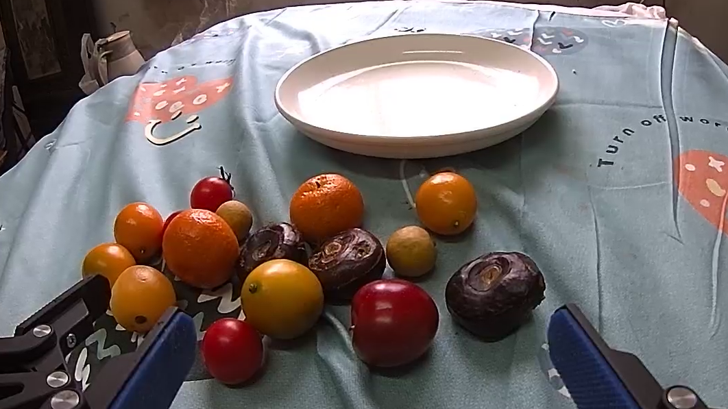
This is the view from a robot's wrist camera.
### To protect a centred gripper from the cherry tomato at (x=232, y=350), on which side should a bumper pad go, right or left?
left

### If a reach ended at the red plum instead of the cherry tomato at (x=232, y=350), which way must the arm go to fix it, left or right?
left

